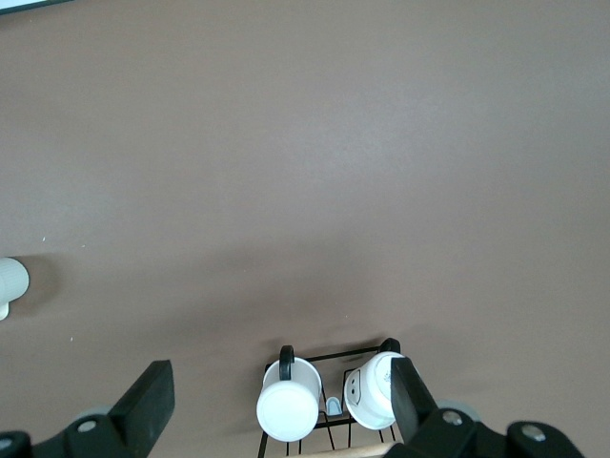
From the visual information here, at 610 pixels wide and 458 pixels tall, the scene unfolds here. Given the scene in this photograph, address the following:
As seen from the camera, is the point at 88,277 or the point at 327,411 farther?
the point at 88,277

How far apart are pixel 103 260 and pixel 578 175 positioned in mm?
820

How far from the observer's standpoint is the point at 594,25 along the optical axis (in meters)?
0.574

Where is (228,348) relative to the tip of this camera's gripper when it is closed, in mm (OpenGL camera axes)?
(-131, -152, -495)

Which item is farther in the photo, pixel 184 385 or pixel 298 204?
pixel 184 385

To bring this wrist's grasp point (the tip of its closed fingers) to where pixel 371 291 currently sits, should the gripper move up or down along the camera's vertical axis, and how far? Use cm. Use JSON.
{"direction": "down", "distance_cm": 4.6}

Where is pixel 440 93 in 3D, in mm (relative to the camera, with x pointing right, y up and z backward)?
(216, 222, -593)

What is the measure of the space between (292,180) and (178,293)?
0.280m

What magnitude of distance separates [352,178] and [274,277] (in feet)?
0.699

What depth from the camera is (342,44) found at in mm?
586

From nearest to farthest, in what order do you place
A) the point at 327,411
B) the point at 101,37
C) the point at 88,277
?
the point at 327,411, the point at 101,37, the point at 88,277

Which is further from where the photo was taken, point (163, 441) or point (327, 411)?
point (163, 441)

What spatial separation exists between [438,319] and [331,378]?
21.7 centimetres

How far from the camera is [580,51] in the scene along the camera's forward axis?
1.901ft

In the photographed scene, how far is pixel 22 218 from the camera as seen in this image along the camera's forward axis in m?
0.634

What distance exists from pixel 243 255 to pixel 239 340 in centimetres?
15.4

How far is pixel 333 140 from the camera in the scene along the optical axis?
0.607 metres

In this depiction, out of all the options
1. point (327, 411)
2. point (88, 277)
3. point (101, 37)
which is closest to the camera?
point (327, 411)

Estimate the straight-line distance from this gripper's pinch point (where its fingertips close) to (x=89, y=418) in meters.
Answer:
0.078

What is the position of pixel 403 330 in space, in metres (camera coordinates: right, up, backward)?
(0.169, -0.176, -0.648)

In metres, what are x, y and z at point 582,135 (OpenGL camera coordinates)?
(0.450, 0.154, -0.597)

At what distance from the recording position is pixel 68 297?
2.139 feet

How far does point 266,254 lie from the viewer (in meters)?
0.635

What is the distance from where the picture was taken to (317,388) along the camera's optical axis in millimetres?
561

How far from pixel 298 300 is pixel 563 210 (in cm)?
47.3

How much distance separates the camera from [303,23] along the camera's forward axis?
0.583 m

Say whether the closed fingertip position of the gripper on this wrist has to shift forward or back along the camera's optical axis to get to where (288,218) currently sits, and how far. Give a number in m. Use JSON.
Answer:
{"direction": "forward", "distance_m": 0.462}
